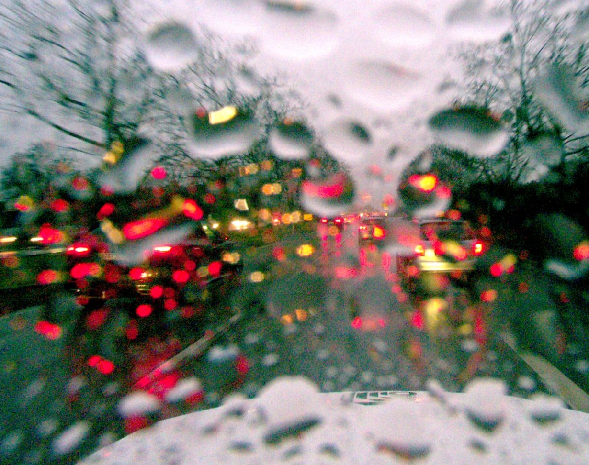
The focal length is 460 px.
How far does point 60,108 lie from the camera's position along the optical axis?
1545 cm

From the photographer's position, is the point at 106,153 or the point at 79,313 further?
the point at 106,153

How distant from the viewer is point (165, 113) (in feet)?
59.5

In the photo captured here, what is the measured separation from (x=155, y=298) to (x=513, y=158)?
29.6 meters

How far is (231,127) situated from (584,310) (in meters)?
26.2

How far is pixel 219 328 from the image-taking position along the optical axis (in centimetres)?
655

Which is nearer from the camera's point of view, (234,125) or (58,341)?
(58,341)

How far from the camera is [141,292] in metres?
7.16

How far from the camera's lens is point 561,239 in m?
17.3

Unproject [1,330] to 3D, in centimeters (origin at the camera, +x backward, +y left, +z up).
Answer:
(-686, 373, -125)

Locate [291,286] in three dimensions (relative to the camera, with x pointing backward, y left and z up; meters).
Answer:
(-10.15, 0.00, -1.14)

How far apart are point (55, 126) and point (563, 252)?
18549 millimetres

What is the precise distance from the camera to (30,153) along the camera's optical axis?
52459 millimetres

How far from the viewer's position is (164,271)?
7407 millimetres

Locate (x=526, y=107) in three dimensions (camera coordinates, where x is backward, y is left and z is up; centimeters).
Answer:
(-1850, -1006, 530)

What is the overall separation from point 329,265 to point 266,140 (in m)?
21.5

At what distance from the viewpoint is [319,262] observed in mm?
51061

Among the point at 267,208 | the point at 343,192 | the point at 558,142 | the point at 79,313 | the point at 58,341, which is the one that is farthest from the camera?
the point at 343,192

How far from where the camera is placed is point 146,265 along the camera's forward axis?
23.7 feet

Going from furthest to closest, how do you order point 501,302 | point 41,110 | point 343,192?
point 343,192, point 41,110, point 501,302

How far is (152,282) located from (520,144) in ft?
73.7

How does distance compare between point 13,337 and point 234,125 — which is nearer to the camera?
point 13,337

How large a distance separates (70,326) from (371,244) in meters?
19.1
